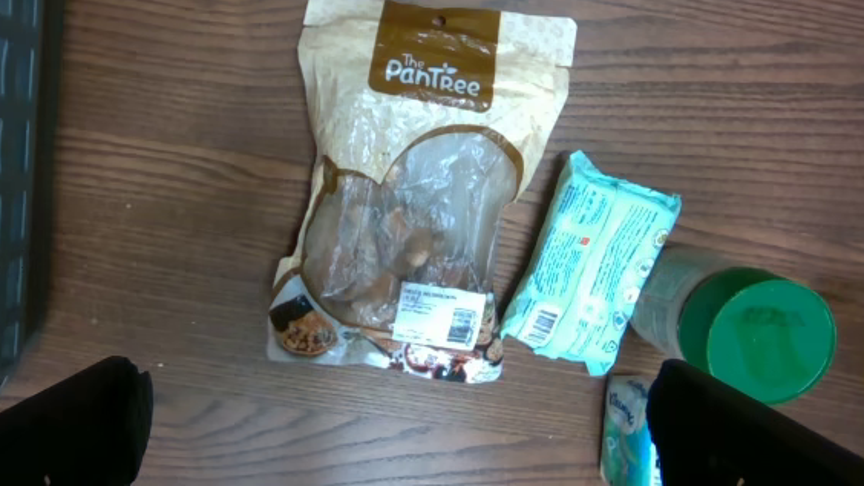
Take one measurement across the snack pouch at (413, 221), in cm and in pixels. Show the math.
Actual size ≈ 21.5 cm
Endpoints: (395, 368), (440, 9)
Size in pixels = sqrt((440 - 395)^2 + (368 - 9)^2) = 362 px
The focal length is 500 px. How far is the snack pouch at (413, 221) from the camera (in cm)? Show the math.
Distance = focal length * actual size / size in pixels = 500 * 21.5 / 362 = 29.7 cm
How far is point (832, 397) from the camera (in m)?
0.340
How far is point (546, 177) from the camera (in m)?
0.314
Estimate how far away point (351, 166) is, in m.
0.277
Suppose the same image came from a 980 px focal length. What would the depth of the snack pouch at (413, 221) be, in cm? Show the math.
Distance = focal length * actual size / size in pixels = 980 * 21.5 / 362 = 58.2 cm
